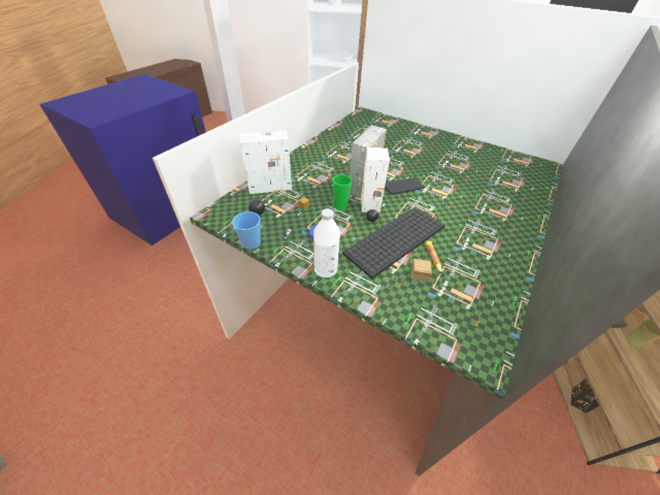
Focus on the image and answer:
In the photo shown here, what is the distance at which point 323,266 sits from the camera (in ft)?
2.90

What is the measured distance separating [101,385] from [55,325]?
52.4cm

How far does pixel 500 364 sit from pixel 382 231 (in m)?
0.50

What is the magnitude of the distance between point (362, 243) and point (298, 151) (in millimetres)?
650

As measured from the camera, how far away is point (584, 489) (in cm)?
130.5

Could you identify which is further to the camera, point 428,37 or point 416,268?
point 428,37

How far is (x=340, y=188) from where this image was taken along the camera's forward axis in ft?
3.46

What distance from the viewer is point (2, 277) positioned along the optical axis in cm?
196.9

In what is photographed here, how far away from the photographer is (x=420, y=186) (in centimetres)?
124.3

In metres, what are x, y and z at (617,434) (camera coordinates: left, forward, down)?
(-1.140, 1.252, 0.743)

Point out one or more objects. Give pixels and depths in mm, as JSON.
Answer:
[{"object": "cup", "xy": [341, 191], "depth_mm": 1064}, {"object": "phone", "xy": [403, 186], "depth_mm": 1239}, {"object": "bottle", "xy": [326, 245], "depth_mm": 823}, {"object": "keyboard", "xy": [392, 241], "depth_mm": 1005}]

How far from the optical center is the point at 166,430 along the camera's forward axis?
1409 mm

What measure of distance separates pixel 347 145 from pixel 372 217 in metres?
0.55

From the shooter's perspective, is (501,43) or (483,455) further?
(483,455)

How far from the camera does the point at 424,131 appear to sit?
1.60 meters

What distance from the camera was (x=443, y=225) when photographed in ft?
3.52

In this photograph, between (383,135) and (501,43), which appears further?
(501,43)

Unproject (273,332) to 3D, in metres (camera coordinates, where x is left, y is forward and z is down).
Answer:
(0.314, 1.762, 0.475)
